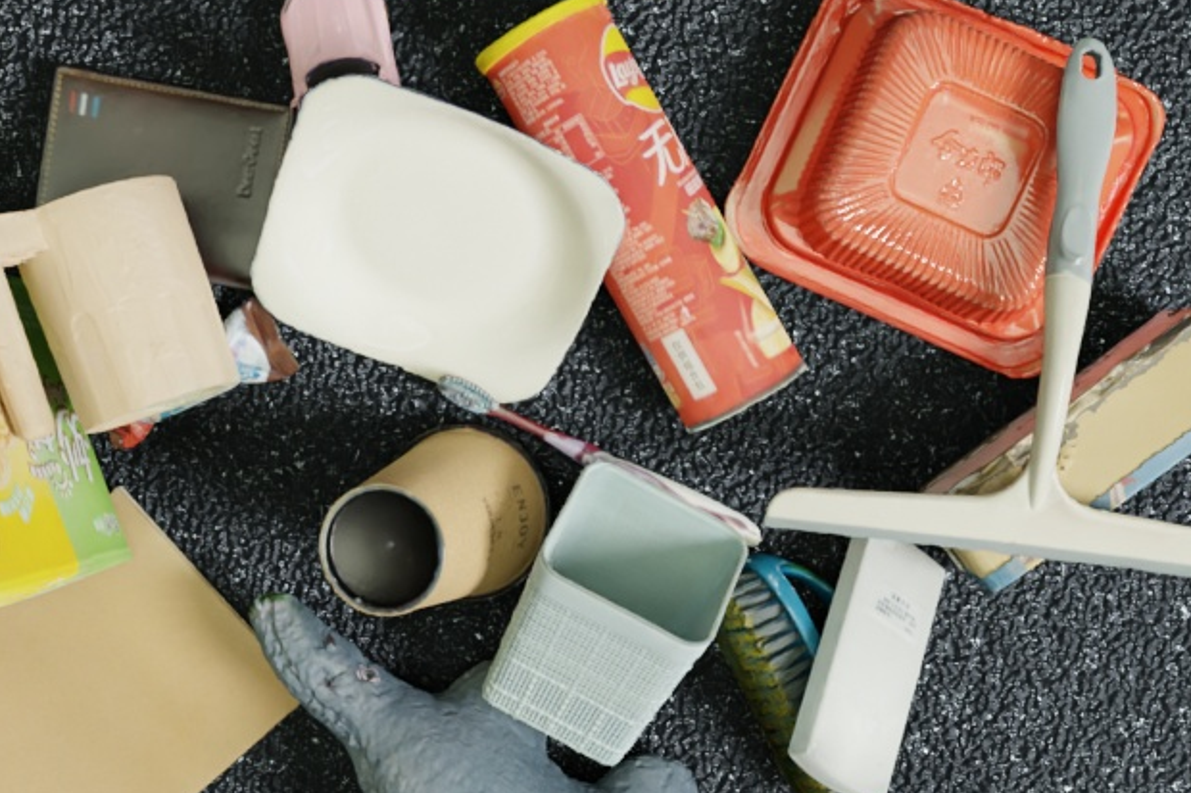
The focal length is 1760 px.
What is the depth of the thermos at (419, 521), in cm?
86.0
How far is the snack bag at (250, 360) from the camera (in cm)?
90.4
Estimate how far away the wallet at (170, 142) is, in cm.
89.9
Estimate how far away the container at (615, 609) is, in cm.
86.5
